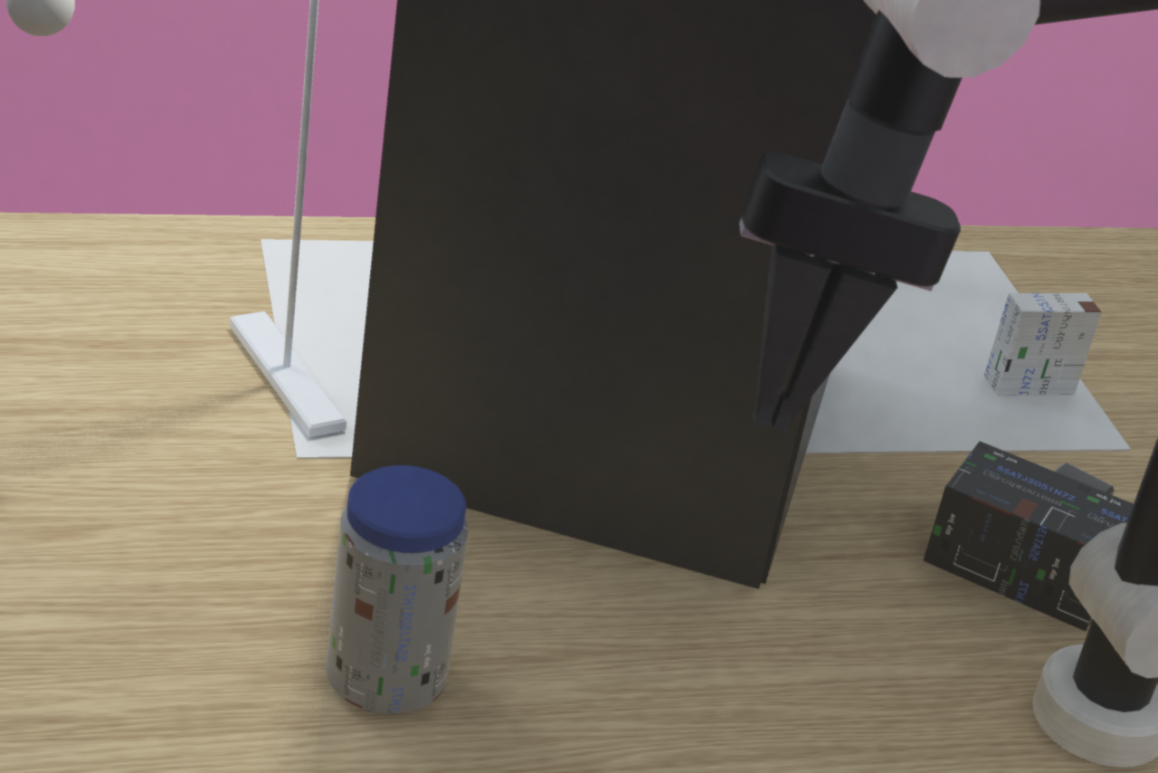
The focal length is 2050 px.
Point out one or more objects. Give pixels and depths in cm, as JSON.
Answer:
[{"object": "jar", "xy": [396, 589], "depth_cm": 122.9}]

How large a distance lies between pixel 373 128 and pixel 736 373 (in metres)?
2.717

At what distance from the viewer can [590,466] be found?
1432 millimetres

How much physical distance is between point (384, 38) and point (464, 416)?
9.907ft

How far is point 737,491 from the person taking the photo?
4.629 ft

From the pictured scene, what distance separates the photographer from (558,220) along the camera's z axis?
4.392ft

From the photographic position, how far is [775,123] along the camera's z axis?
49.78 inches

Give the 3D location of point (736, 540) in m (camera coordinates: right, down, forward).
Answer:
(0.111, 0.108, 1.432)

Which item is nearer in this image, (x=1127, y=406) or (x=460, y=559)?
(x=460, y=559)

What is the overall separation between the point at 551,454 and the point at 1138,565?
0.405m

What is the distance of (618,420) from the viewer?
140.6cm

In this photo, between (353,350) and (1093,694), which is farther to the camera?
(353,350)

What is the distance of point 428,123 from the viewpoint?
4.353 feet

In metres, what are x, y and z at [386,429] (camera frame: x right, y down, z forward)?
(-0.137, 0.031, 1.461)

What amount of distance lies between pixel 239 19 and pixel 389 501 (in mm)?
3252

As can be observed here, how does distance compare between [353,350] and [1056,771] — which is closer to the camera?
[1056,771]

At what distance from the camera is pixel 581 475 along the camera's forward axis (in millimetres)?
1438

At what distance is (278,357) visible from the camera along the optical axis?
1.586 metres
